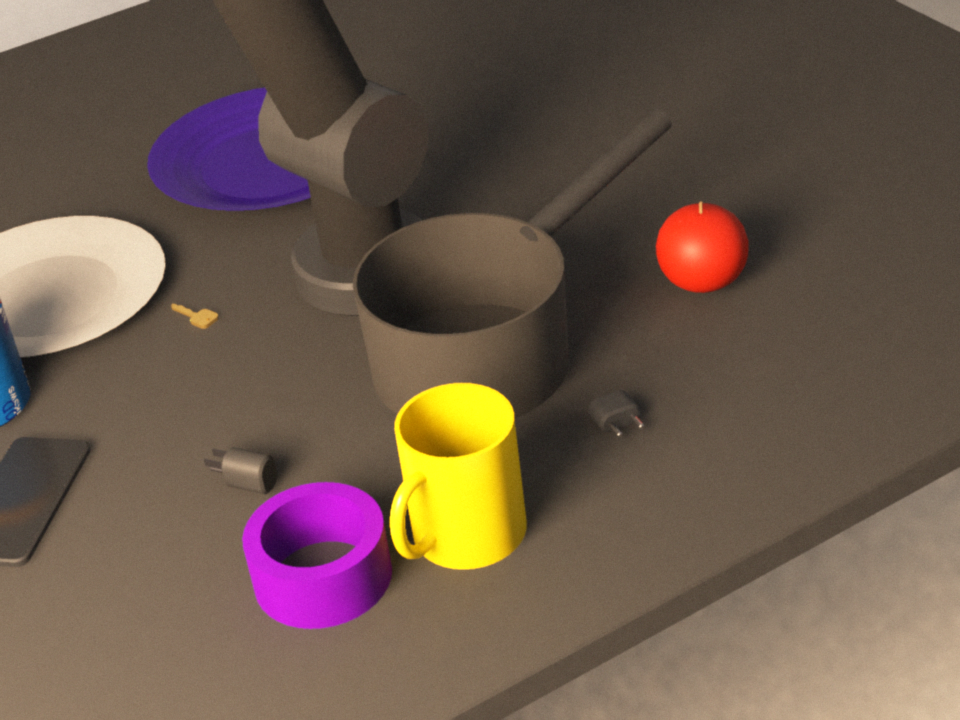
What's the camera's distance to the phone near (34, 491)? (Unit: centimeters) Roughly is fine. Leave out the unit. 139
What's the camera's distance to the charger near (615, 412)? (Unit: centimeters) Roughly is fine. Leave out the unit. 138
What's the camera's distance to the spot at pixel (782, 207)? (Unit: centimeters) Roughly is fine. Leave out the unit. 161
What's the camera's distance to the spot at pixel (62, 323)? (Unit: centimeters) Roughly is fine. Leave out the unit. 158
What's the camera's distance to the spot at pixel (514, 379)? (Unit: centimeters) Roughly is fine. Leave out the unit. 139
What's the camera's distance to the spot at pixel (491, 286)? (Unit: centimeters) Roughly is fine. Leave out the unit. 152
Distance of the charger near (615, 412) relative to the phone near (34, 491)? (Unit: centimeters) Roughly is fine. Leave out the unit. 46
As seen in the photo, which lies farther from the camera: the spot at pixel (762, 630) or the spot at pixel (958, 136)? spot at pixel (762, 630)
